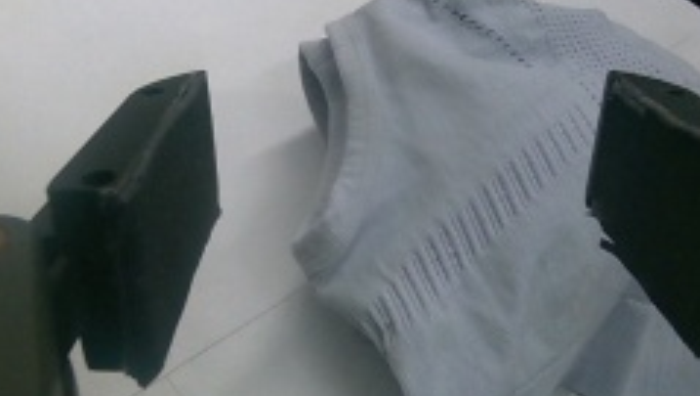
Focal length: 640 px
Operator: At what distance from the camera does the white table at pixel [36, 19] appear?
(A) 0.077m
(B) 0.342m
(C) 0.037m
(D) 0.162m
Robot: B
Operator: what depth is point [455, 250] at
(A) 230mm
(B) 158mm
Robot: A
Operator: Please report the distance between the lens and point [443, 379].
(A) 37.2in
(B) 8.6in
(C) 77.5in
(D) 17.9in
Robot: B
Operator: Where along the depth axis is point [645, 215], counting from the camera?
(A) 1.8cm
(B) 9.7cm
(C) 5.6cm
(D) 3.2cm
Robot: B
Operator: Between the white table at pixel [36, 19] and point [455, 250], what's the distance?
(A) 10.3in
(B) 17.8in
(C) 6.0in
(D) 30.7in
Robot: A
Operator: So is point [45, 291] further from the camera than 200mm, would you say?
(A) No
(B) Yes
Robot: A
